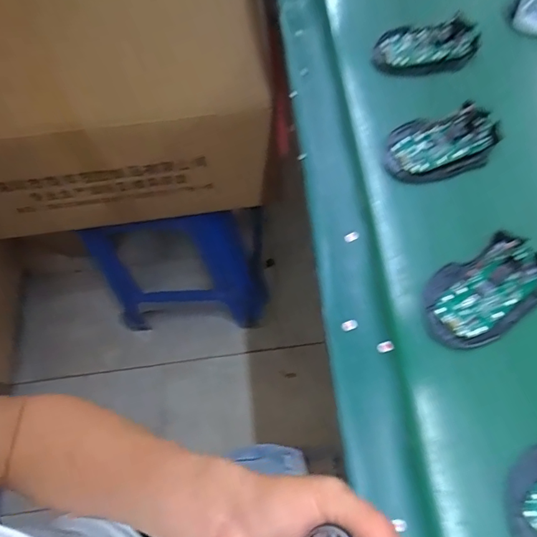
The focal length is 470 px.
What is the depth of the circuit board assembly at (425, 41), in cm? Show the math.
Opposite edges: (371, 60), (479, 37)
Real size ≈ 12.3 cm
Size in pixels = sqrt((479 - 371)^2 + (60 - 37)^2) = 110 px
Distance from the camera = focal length * real size / size in pixels = 470 * 12.3 / 110 = 52.6 cm
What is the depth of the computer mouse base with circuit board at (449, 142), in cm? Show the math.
Opposite edges: (384, 165), (499, 125)
Real size ≈ 12.0 cm
Size in pixels = sqrt((499 - 384)^2 + (165 - 125)^2) = 122 px
Distance from the camera = focal length * real size / size in pixels = 470 * 12.0 / 122 = 46.2 cm
